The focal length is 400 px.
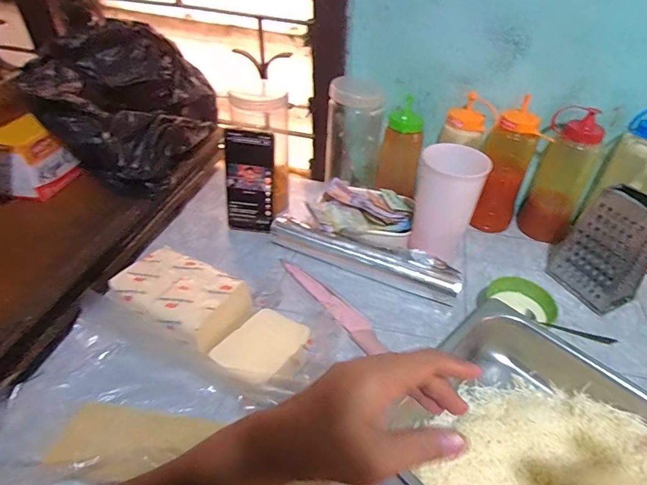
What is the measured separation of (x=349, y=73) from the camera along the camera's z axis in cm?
68.8

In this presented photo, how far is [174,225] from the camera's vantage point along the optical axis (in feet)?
2.292

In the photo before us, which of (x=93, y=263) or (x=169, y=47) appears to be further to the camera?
(x=169, y=47)

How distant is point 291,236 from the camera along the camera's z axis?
0.644 meters

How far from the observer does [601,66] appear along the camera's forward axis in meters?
0.568

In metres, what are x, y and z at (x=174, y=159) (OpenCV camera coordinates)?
(-0.234, -0.132, 0.666)

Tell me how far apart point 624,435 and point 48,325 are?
62.6cm

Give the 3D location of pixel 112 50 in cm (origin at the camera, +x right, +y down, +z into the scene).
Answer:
(-31.4, -29.1, 64.0)

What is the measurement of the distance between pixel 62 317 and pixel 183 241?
209mm

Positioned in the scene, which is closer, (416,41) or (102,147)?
(102,147)

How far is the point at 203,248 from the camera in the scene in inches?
26.10

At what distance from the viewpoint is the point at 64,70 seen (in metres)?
0.590

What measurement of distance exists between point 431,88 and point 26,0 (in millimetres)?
754

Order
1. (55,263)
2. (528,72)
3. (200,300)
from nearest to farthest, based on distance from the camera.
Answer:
(200,300) < (55,263) < (528,72)

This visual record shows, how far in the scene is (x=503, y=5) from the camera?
22.03 inches

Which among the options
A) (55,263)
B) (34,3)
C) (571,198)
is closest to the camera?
(55,263)

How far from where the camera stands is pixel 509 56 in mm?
599

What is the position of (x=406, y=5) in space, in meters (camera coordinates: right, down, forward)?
(0.128, -0.360, 0.598)

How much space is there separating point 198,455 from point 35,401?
0.279 meters

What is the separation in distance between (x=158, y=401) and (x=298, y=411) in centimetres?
27.5

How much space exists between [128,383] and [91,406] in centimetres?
4.0

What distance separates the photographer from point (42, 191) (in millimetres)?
609
